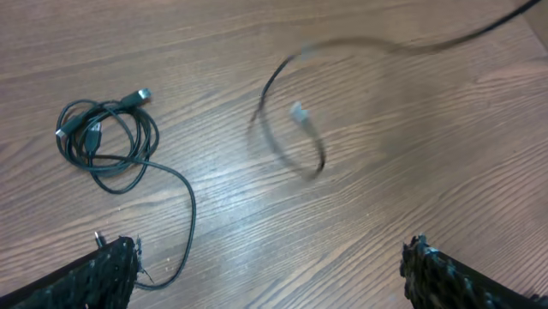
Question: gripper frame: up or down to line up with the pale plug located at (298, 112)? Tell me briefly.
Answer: It's down.

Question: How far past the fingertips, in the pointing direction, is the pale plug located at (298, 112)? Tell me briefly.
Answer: Approx. 36.0 cm.

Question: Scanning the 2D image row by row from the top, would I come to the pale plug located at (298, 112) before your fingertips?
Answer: Yes.

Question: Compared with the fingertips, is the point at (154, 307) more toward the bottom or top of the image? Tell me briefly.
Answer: The point at (154, 307) is nearer the bottom of the image than the fingertips.

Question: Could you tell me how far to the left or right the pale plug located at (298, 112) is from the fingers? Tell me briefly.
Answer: Just about 3.7 cm right.

